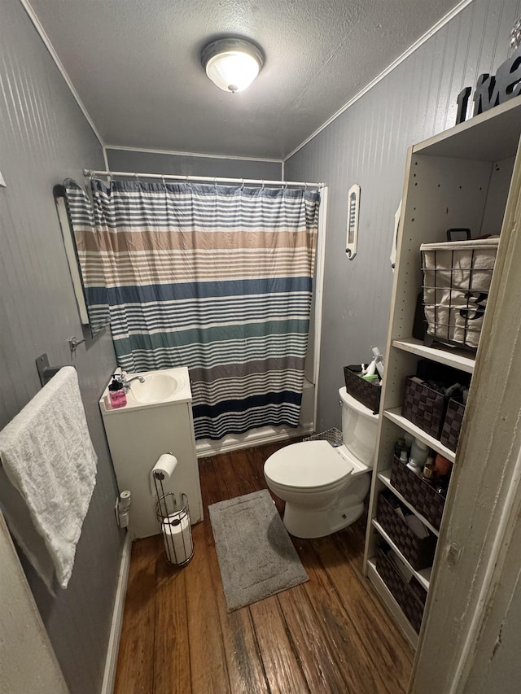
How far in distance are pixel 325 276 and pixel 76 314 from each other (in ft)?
5.26

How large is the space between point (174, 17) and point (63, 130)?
638mm

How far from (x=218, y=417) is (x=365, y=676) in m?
1.54

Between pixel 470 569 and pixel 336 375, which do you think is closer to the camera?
pixel 470 569

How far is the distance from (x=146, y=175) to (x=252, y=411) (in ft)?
5.84

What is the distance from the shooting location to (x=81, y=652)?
0.86m

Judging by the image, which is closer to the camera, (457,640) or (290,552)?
(457,640)

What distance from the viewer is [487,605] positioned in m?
0.43

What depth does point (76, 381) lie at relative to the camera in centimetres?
87

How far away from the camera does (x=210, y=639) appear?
1187mm

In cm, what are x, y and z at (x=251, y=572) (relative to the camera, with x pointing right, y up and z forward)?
(-4, -115, 144)

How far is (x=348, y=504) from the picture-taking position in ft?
5.32

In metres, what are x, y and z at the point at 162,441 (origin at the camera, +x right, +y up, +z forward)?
(-0.53, -0.51, 1.51)

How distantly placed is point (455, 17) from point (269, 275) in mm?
1405

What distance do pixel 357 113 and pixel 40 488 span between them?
2080mm

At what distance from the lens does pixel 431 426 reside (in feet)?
3.17

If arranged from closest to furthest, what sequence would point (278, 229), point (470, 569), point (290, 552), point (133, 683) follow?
point (470, 569), point (133, 683), point (290, 552), point (278, 229)

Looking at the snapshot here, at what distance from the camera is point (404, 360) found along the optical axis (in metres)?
1.09

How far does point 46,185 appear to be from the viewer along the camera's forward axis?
39.9 inches

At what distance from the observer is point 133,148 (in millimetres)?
2084

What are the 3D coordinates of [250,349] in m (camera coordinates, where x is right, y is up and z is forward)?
(-0.08, -0.02, 2.19)

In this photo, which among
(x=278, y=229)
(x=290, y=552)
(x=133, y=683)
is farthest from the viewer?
(x=278, y=229)

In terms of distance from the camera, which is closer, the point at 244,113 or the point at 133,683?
the point at 133,683
